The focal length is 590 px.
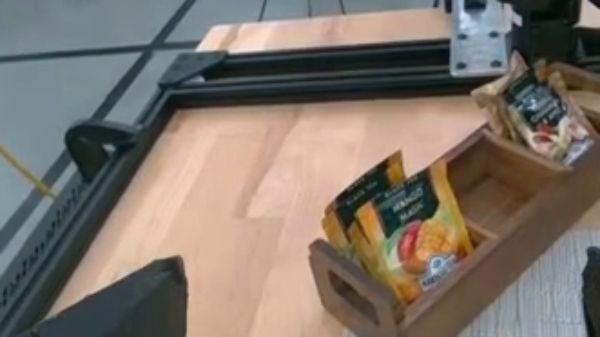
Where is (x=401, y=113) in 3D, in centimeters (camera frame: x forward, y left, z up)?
(52.4, -9.2, 5.0)

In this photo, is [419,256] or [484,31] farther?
[484,31]

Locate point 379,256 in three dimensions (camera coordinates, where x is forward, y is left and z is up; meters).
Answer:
(0.331, -0.045, -0.050)

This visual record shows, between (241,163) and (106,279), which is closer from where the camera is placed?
(106,279)

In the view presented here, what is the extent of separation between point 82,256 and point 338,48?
31.4cm

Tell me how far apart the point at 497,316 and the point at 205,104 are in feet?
1.191

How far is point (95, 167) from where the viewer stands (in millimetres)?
555

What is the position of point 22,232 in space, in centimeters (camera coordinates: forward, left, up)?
(188.2, 87.0, -20.3)

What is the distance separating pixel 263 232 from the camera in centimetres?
44.7

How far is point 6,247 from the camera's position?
1851 millimetres

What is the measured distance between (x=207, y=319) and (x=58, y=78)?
257.1 cm

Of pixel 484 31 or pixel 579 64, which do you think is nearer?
pixel 579 64

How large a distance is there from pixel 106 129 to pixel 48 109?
214.2 cm

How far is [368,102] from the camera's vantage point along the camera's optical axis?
54.7 centimetres

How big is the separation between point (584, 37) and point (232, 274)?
1.185 ft

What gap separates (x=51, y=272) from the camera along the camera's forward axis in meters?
0.443

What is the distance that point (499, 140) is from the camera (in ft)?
1.321

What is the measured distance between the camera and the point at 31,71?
2.806m

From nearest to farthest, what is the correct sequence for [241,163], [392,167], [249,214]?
1. [392,167]
2. [249,214]
3. [241,163]

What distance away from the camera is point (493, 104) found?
1.316ft

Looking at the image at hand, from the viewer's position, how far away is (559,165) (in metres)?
0.370

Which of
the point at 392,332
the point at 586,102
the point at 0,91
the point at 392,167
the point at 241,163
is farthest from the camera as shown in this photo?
the point at 0,91
